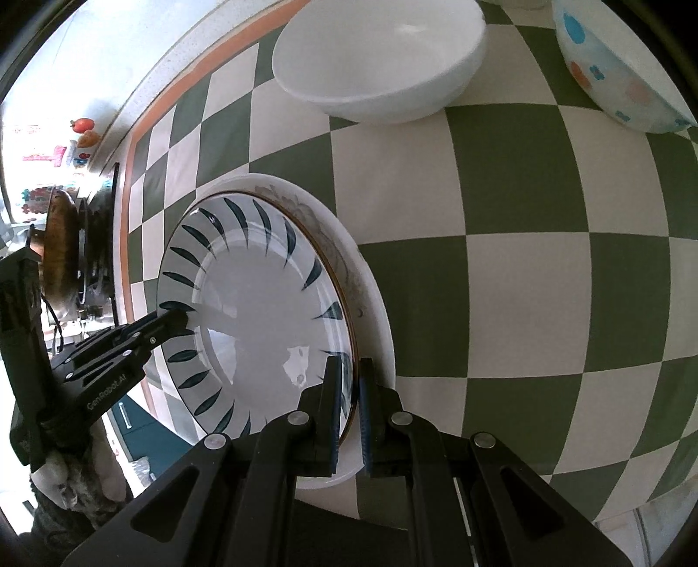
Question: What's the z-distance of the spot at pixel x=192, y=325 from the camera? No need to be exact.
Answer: about 19 cm

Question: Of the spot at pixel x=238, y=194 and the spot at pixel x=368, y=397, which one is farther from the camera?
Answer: the spot at pixel x=238, y=194

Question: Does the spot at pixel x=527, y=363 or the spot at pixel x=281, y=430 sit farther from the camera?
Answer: the spot at pixel x=527, y=363

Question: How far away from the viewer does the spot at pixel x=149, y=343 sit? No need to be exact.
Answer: about 15 cm

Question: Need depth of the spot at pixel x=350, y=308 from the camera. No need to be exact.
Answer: about 11 cm

